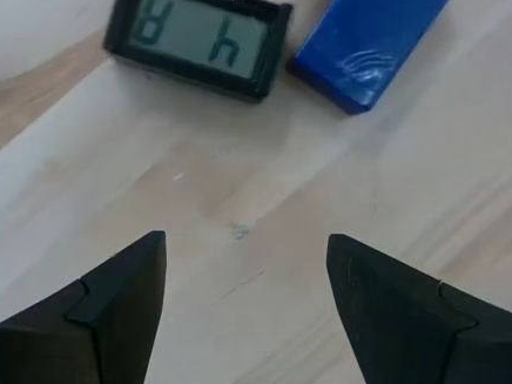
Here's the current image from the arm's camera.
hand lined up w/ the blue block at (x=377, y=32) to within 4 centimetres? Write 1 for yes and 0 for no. 0
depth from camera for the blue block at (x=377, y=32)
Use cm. Approximately 13.2 centimetres.
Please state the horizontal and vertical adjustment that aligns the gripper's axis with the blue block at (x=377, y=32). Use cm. Right 4.8 centimetres, then up 6.2 centimetres.
